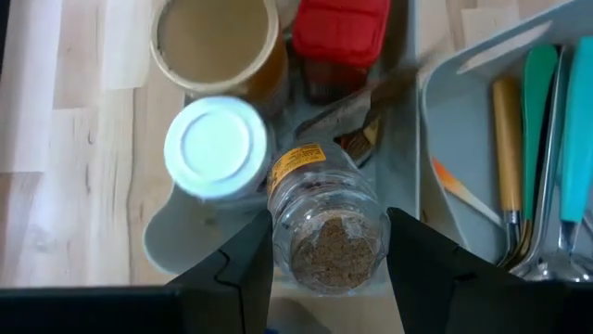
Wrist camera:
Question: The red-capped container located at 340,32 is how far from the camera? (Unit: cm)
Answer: 15.5 centimetres

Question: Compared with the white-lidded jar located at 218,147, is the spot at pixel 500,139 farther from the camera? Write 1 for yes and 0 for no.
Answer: 1

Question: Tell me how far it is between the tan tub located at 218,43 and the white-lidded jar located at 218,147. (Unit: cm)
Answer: 4.8 centimetres

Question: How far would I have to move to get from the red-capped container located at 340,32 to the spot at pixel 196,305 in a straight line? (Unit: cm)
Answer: 14.8 centimetres

